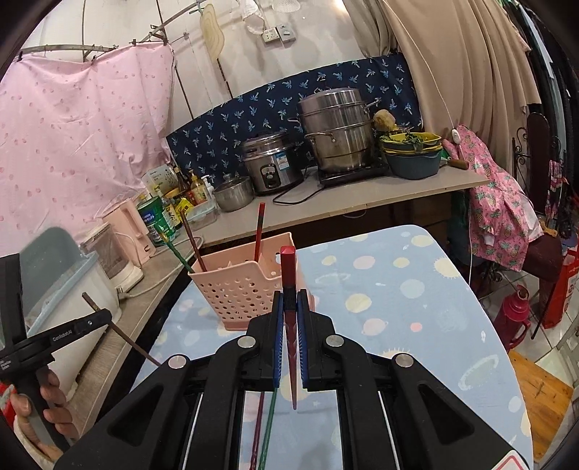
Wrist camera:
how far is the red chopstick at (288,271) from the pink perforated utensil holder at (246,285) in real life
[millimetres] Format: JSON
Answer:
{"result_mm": 258}
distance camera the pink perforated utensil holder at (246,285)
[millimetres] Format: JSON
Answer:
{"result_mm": 346}
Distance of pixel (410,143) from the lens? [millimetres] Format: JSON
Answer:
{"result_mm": 596}
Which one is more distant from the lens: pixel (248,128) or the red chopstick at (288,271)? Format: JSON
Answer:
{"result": "pixel (248,128)"}
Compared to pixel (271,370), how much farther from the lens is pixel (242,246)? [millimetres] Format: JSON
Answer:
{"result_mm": 323}
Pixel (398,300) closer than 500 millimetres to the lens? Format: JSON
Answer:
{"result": true}
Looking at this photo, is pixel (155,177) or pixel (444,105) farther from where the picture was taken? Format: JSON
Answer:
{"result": "pixel (155,177)"}
